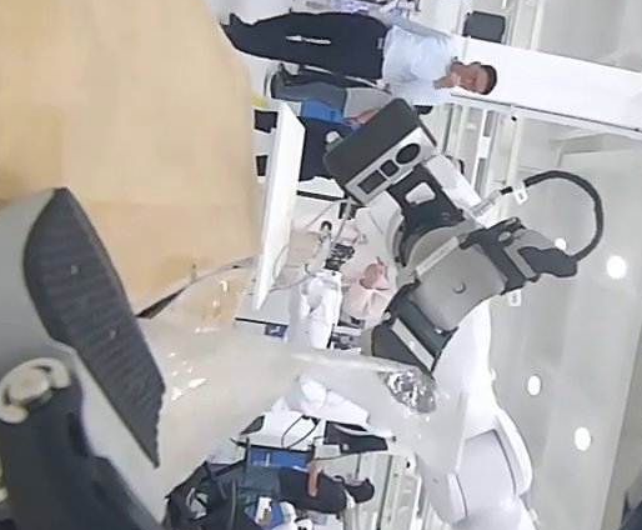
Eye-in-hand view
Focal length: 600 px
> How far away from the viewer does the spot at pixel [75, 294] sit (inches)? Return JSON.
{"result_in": 4.0}
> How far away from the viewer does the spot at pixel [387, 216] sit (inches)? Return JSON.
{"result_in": 16.5}
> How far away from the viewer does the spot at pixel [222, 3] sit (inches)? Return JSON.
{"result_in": 128.4}
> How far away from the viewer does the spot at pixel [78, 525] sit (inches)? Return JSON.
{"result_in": 2.9}
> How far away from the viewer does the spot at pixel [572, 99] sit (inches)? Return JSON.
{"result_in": 169.8}
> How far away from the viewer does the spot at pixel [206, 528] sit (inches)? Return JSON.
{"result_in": 120.1}
